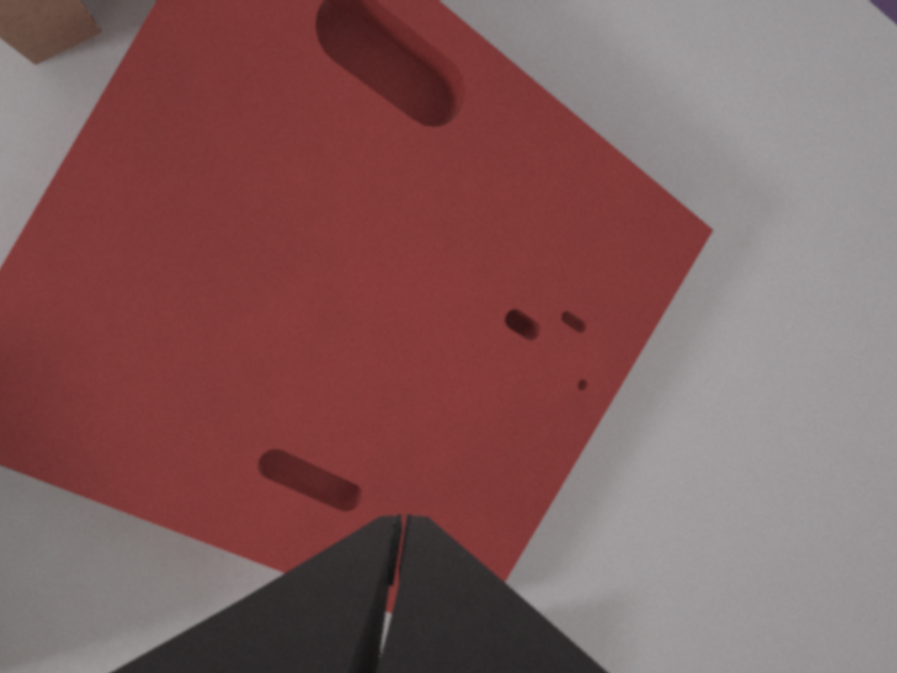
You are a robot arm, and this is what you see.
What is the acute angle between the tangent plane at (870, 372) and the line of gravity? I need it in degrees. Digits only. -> 90
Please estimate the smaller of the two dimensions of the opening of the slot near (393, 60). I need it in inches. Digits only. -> 0.9
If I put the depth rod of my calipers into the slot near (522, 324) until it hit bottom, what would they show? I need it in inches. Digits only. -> 0.6
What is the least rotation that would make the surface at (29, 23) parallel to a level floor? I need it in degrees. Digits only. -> 90
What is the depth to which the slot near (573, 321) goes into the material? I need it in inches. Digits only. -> 0.2
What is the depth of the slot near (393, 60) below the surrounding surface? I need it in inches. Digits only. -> 0.8
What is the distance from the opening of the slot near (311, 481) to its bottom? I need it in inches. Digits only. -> 0.4
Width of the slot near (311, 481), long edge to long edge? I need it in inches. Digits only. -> 0.4
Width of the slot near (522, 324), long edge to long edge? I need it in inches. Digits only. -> 0.3
